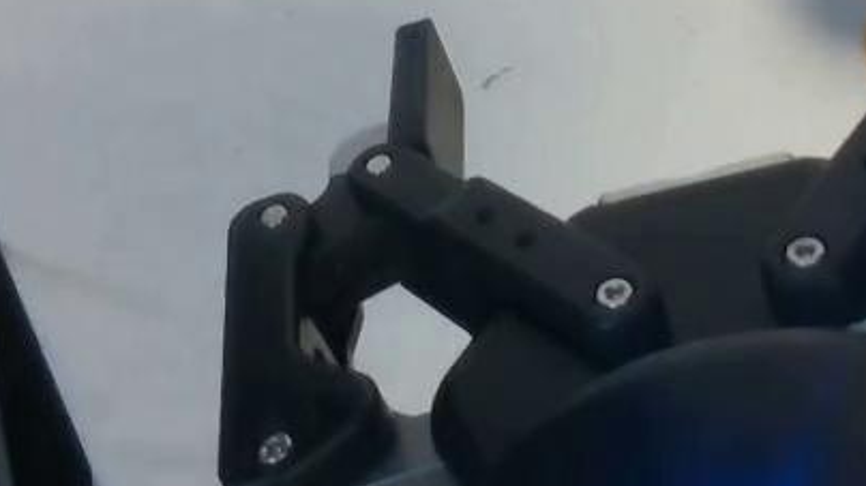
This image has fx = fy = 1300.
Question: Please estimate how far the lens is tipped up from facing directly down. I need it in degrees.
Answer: 45

